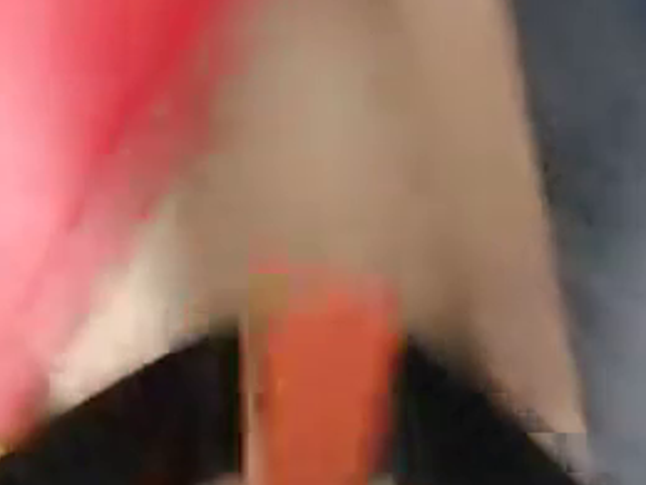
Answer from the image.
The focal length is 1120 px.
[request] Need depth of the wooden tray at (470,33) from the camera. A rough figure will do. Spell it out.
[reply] Nine centimetres
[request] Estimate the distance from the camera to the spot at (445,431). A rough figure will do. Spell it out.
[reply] Eleven centimetres
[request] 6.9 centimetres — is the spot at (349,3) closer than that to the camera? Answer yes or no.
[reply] No
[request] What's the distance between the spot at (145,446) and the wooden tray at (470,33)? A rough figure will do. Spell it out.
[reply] Five centimetres
